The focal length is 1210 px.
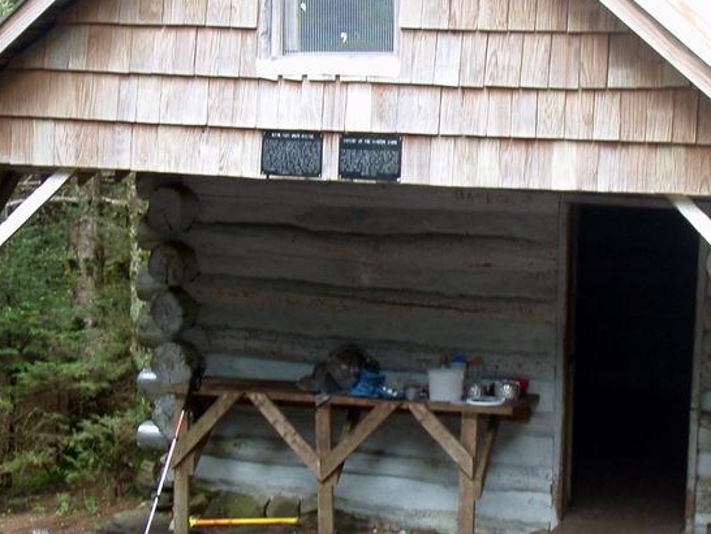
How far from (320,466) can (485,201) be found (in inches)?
97.6

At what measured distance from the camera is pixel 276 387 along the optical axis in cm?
992

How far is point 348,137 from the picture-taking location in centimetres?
754

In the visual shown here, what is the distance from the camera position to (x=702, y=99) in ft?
22.1

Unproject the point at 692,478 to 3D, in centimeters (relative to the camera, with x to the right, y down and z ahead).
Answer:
(258, 162, 911)

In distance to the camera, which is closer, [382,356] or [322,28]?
[322,28]

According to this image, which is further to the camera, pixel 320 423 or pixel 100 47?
pixel 320 423

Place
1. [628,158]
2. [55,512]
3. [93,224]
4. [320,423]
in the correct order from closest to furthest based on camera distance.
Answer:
[628,158] → [320,423] → [55,512] → [93,224]

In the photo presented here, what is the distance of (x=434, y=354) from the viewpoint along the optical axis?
389 inches

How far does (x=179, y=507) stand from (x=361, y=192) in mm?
2985

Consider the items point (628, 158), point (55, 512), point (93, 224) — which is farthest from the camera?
point (93, 224)

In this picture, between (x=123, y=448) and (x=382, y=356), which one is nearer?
(x=382, y=356)

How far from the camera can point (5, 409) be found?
1280cm

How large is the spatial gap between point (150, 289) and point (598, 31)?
506cm

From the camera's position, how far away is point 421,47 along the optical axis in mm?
7353

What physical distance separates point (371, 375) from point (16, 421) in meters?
4.97

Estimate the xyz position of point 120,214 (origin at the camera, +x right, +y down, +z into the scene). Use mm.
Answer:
(-2736, -612, 14358)

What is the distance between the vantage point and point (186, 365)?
1036cm

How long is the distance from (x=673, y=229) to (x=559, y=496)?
19.0 feet

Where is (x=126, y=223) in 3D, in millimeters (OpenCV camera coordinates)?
(-2641, -502, 14248)

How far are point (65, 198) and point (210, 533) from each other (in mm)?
5602

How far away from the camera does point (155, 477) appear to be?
11021 mm

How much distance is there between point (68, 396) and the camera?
13.5m
